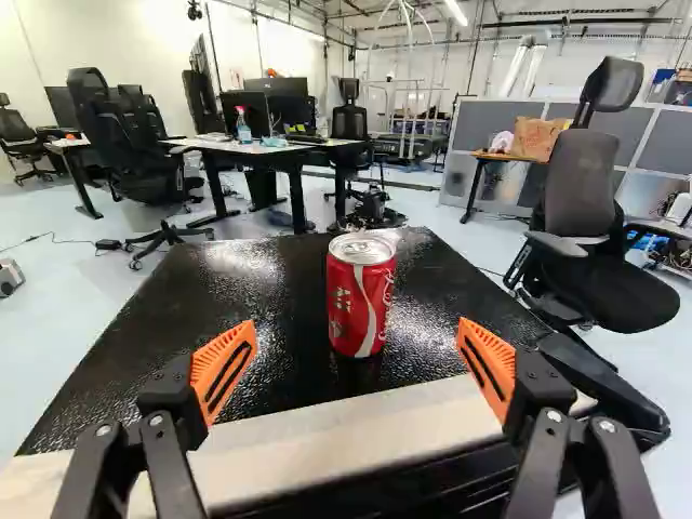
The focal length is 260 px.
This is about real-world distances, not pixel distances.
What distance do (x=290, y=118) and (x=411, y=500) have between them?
2348mm

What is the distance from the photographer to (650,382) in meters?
1.140

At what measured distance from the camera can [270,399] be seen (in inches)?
7.96

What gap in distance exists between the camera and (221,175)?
4550 mm

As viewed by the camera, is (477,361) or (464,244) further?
(464,244)

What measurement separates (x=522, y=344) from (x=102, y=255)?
2814mm

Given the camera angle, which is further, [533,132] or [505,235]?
[505,235]

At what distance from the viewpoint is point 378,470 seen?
16.5cm

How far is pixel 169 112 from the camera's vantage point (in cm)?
478.8

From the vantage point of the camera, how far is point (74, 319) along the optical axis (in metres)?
1.387

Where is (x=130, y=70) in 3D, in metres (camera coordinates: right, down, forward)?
(-3.809, -3.377, 4.184)

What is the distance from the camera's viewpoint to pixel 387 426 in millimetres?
186

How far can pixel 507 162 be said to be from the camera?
287.5 cm

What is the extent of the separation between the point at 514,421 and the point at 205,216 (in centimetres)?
317.7

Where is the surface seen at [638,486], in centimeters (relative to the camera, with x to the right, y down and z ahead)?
(9.3, 7.1, 7.9)

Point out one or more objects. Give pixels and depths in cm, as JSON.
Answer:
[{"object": "red can", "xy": [353, 308], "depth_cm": 20.6}]

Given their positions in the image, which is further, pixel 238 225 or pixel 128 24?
pixel 128 24

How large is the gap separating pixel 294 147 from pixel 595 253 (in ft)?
5.916
